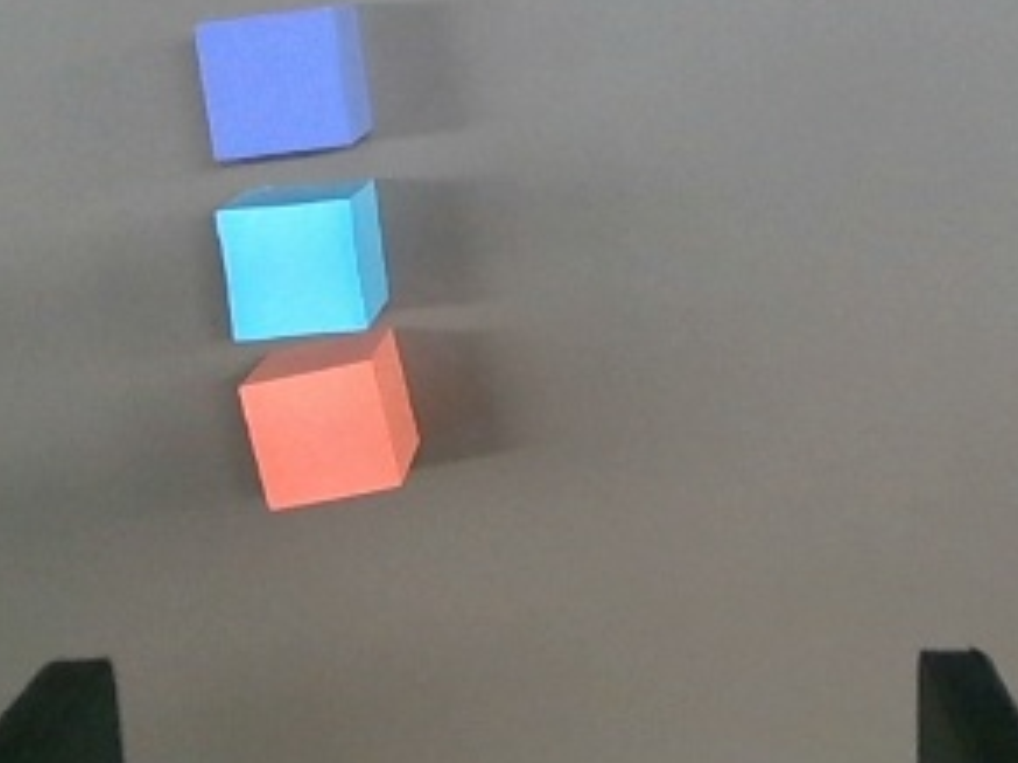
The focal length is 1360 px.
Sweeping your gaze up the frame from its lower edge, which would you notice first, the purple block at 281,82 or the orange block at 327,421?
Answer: the orange block
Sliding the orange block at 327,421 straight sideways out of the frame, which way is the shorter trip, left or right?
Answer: left
